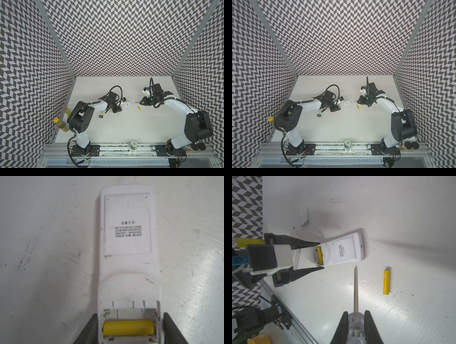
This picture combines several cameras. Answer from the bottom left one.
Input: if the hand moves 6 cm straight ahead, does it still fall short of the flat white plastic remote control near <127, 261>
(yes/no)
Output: no
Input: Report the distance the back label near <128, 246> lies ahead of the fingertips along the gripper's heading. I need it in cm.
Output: In the pointing direction, the distance still to close between the jaws and the back label near <128, 246> is 3 cm.
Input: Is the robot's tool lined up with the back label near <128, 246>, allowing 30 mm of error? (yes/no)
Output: no
